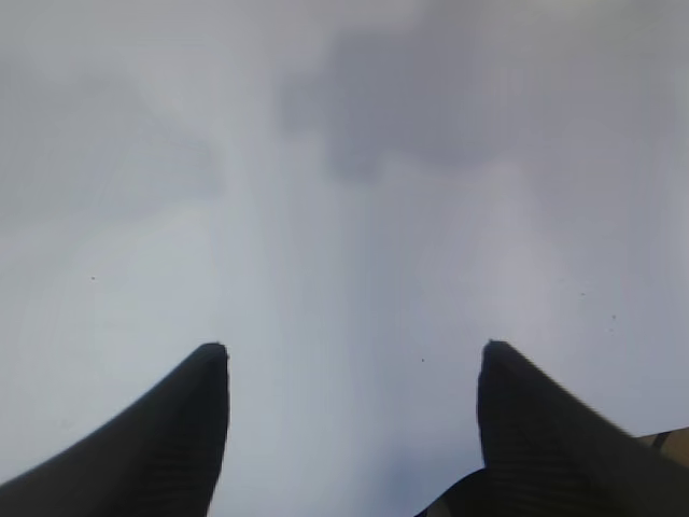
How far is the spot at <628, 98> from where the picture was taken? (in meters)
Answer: 0.268 meters
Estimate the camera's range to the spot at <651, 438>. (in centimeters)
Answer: 29.6 centimeters
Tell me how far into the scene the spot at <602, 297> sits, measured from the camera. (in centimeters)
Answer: 27.9 centimeters
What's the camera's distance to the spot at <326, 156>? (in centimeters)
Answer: 25.1 centimeters
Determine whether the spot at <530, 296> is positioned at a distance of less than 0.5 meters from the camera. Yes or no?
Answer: yes
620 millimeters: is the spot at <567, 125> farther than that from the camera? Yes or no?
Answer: no
